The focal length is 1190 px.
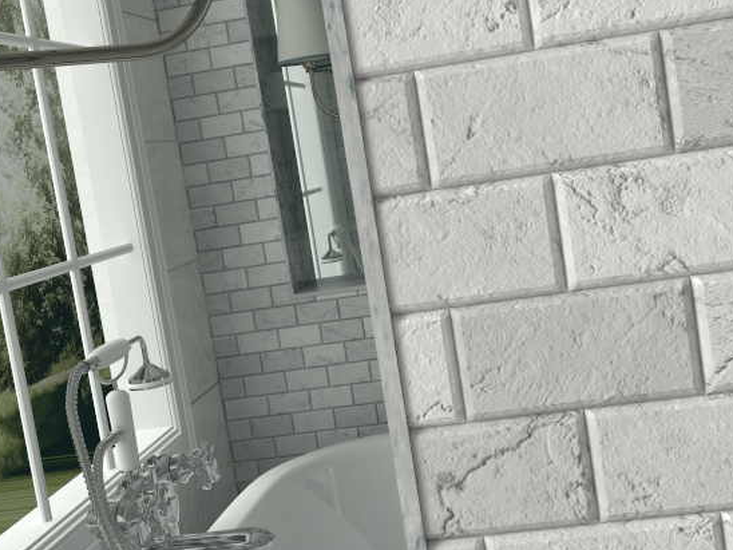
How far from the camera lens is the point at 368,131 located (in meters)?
0.66

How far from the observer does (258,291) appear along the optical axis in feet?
2.85

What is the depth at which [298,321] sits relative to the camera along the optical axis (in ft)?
2.84

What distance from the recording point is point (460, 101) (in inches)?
25.6

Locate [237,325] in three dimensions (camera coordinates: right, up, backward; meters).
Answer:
(-0.10, -0.04, -0.87)

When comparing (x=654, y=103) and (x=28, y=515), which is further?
(x=28, y=515)

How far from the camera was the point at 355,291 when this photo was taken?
858 mm

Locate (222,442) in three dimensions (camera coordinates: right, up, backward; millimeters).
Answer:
(-108, -125, -887)

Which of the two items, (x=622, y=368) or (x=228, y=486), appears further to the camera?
(x=228, y=486)

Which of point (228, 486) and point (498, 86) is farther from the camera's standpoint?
point (228, 486)

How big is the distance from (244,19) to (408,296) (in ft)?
0.94

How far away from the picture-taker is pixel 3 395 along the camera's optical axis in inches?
35.7

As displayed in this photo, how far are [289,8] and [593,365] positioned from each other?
35 centimetres

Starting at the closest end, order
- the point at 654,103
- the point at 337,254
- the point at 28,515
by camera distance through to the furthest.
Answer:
the point at 654,103 → the point at 337,254 → the point at 28,515

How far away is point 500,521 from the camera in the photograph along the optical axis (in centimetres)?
68

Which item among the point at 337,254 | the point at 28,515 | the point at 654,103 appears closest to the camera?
the point at 654,103

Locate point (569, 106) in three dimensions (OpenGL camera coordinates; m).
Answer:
(0.11, 0.09, -0.64)

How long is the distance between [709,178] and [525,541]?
0.23 m

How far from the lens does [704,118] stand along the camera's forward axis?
0.63 metres

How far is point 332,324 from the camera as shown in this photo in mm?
864

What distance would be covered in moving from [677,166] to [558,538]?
22 centimetres

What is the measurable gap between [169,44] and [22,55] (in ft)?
0.37

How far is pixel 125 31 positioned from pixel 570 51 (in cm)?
36
